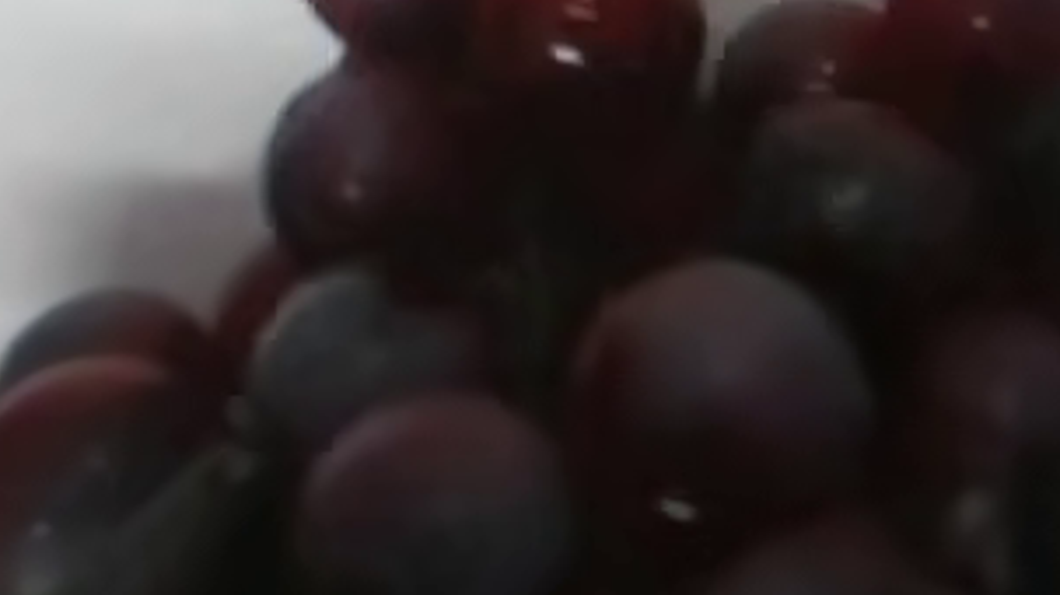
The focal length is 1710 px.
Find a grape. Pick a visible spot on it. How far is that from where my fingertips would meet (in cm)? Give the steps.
Where the fingertips would meet: pixel (653, 587), depth ≈ 12.0 cm
Grape: pixel (648, 316), depth ≈ 11.4 cm
Ahead = object depth − fingertip depth = 11.4 − 12.0 = -0.6 cm
Right of the fingertips ≈ 0.0 cm
Down from the fingertips ≈ -1.9 cm
Total distance = √(ahead² + right² + down²) = √((-0.6)² + 0.0² + (-1.9)²) = 2.0 cm
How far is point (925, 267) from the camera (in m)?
0.123
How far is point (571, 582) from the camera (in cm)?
11.1
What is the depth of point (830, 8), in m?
0.143
